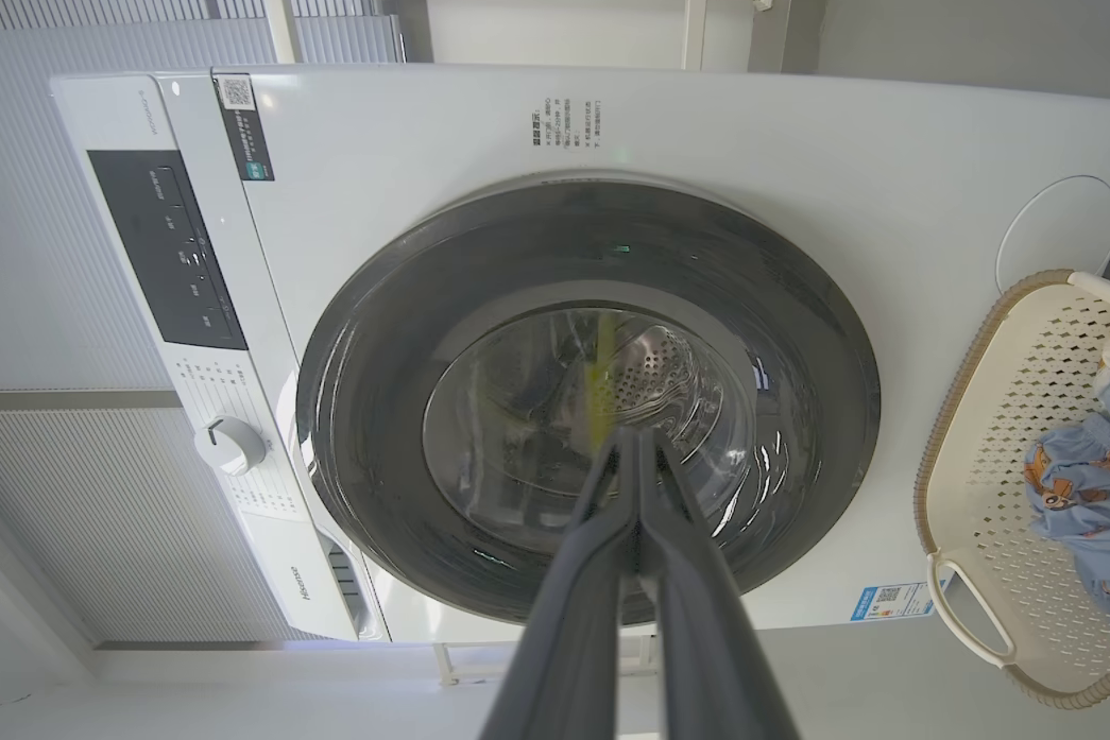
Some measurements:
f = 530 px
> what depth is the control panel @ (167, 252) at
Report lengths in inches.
~14.7 in
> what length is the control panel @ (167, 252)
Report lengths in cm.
~14.7 cm
